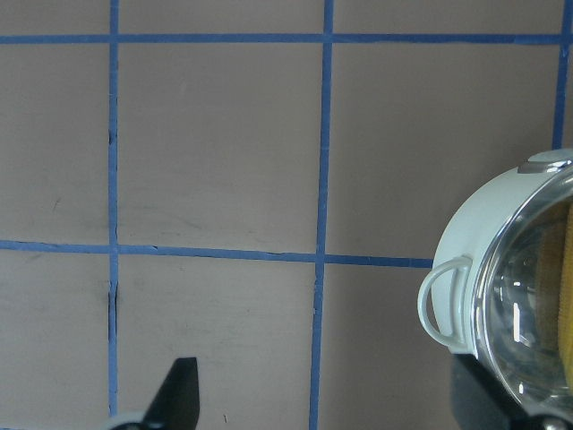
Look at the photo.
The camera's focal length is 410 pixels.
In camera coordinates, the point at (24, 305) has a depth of 0.496 m.
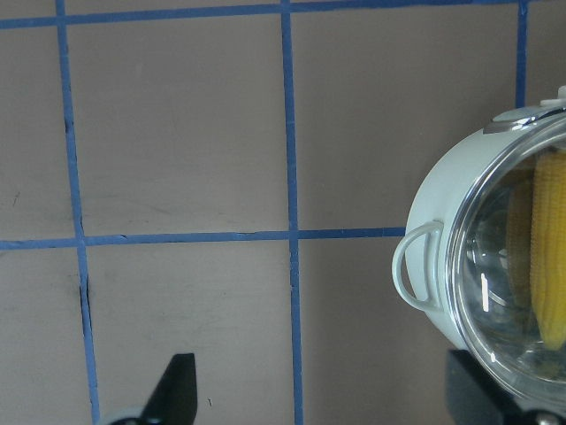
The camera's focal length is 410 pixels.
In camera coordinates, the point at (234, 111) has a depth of 0.438 m.
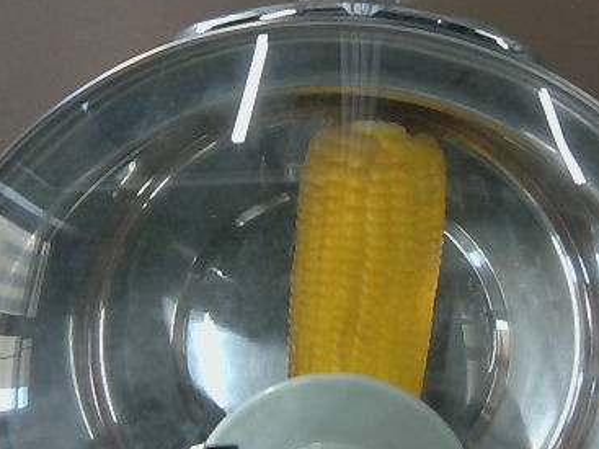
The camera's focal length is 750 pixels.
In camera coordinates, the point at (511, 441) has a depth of 0.292 m.
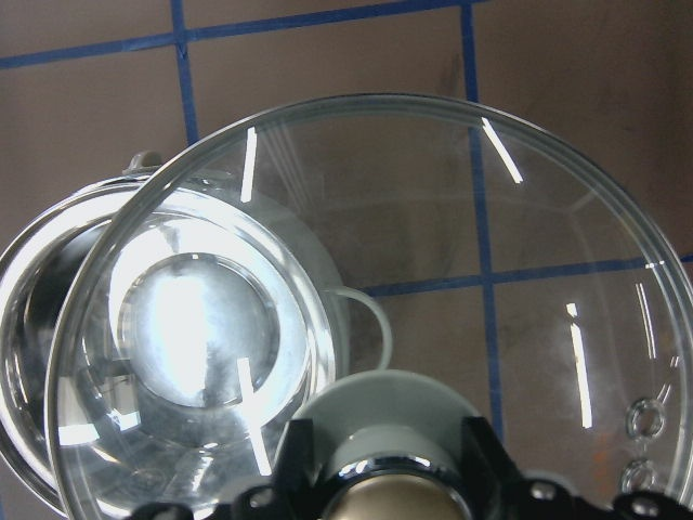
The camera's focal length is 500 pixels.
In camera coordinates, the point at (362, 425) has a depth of 0.147 m.
